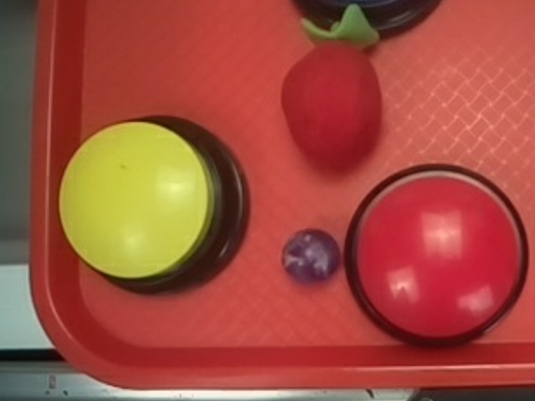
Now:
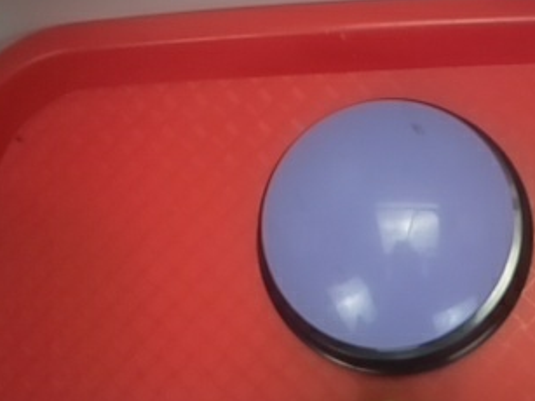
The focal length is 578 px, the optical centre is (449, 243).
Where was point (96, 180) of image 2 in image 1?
out of view
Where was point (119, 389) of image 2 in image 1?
[180, 34]
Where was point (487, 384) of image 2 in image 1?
[419, 33]
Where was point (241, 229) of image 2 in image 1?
out of view
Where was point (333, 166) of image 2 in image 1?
out of view
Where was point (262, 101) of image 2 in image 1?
out of view
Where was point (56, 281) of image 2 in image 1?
out of view
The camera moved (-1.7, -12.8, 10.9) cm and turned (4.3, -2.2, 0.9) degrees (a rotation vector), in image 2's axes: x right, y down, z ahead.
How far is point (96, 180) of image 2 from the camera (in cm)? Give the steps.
In image 1: out of view, so can't triangulate
Depth by eye ≈ 19.0 cm
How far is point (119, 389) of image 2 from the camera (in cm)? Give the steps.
In image 1: (180, 34)
Lens distortion: too large to triangulate
Depth by eye ≈ 18.2 cm
